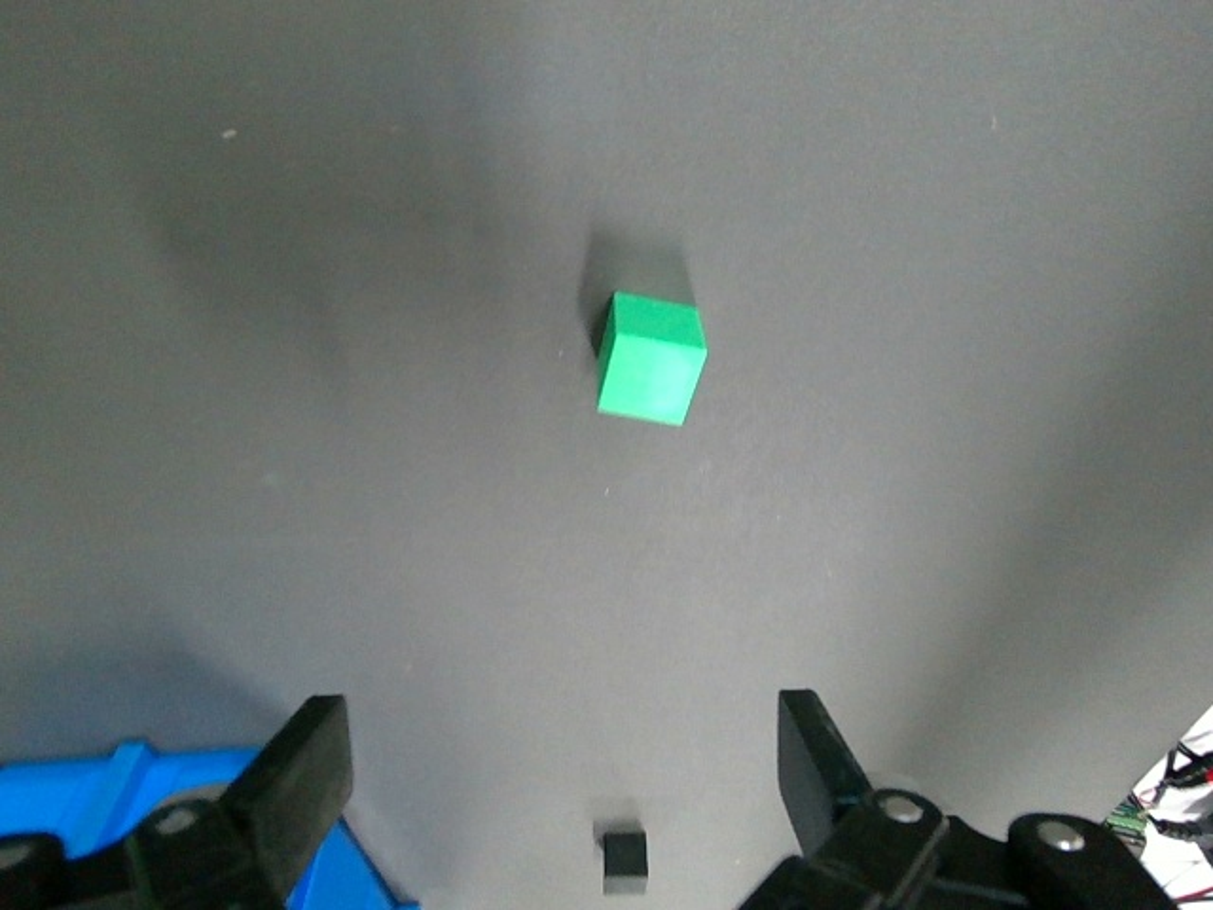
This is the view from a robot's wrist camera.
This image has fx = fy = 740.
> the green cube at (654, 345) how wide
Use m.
0.038
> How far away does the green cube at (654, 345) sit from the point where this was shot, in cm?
26.9
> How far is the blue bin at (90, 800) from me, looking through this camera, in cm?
46.3
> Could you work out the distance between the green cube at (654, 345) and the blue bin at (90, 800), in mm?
474
